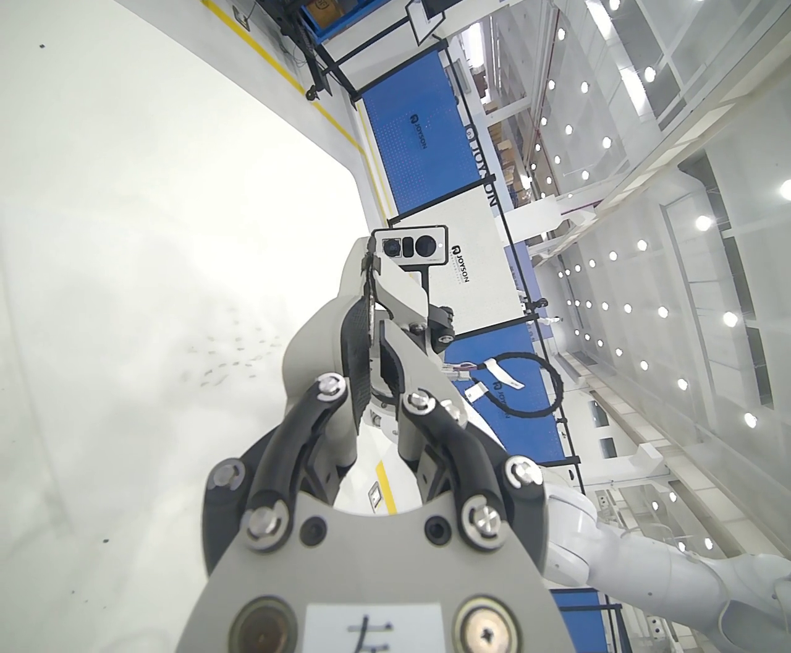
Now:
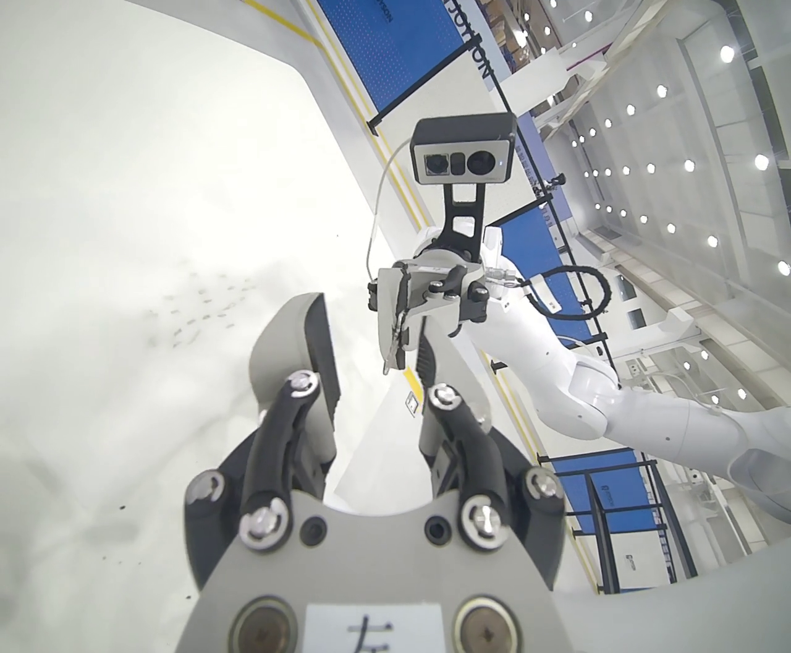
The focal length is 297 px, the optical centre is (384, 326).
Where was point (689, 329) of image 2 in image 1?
[658, 468]
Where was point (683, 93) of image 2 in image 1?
[662, 249]
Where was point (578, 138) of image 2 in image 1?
[564, 271]
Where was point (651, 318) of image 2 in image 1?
[622, 449]
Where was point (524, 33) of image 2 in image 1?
[529, 179]
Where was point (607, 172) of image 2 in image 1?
[587, 304]
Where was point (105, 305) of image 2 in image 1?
[158, 332]
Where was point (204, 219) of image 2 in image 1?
[257, 277]
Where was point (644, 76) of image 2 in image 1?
[628, 231]
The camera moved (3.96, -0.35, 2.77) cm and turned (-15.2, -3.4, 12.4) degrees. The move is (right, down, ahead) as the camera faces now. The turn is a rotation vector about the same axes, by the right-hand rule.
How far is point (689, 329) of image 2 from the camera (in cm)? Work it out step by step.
Same point in image 1: (658, 468)
Lens distortion: too large to triangulate
Estimated depth ≈ 501.2 cm
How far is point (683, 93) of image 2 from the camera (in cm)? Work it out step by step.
Same point in image 1: (662, 249)
Lens distortion: too large to triangulate
Estimated depth ≈ 406.9 cm
